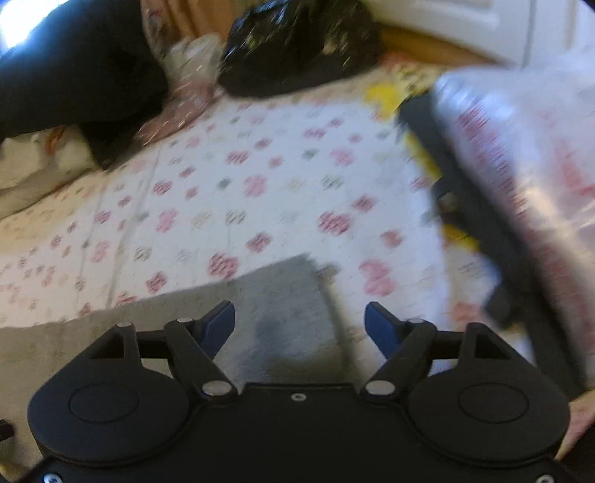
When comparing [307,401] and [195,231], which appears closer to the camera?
[307,401]

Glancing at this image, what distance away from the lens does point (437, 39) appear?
0.414 m

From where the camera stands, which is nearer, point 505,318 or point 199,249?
point 505,318

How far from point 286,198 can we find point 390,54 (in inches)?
22.35

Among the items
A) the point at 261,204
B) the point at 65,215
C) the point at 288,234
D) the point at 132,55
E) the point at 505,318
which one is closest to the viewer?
the point at 505,318

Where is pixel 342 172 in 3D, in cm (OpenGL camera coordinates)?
(4.9, 7.9, -30.9)

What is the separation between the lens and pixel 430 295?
0.652 ft

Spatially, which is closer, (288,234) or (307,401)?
(307,401)

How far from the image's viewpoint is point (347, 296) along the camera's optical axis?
211 mm

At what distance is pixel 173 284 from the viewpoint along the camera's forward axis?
0.788ft

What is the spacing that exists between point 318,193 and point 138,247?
21.1cm

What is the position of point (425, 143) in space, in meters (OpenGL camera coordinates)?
(0.130, 0.101, -0.253)

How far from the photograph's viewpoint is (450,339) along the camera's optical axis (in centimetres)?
7.6

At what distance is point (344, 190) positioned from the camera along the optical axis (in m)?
0.289

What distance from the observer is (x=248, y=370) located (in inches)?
6.97

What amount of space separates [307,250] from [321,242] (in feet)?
0.048

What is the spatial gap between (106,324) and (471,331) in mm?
277

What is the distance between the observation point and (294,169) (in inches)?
12.73

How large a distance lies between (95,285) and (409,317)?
31.8cm

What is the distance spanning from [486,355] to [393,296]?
5.44 inches

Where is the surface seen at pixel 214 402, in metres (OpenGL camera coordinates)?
(-0.019, -0.035, -0.051)

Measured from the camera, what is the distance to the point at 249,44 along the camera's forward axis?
16.50 inches

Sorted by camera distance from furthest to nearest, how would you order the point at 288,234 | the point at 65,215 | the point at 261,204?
the point at 65,215, the point at 261,204, the point at 288,234
